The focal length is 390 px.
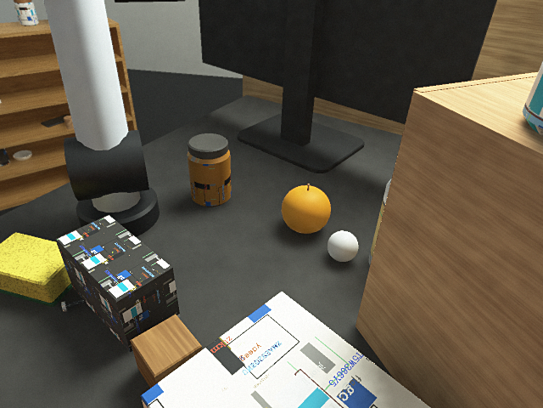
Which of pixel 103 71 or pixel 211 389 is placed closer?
pixel 211 389

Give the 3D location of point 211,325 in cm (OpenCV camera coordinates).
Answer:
(-6.5, 13.1, 42.6)

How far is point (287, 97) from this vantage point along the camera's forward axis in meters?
0.731

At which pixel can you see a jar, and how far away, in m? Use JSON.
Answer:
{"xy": [209, 169], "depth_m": 0.559}

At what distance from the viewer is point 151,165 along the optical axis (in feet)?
2.297

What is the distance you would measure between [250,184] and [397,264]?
360 millimetres

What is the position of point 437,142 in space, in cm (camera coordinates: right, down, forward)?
(11.4, -4.2, 27.0)

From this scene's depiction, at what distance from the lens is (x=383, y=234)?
1.142 feet

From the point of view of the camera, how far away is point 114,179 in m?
0.489

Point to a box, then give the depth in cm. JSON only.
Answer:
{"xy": [119, 278], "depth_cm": 37.4}

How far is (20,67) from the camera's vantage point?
174.5 centimetres

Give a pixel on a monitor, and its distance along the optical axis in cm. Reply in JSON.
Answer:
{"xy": [340, 61], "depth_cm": 65.9}

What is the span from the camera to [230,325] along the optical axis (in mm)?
426

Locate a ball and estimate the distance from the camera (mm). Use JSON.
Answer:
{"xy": [343, 246], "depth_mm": 489}

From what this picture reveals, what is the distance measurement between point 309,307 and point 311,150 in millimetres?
369

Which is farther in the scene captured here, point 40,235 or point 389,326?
point 40,235

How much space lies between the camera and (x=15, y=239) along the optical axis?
0.472 m

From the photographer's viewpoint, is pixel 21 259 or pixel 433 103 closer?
pixel 433 103

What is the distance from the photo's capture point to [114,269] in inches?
15.12

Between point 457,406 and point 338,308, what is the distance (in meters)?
0.164

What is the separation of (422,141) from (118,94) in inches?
14.53
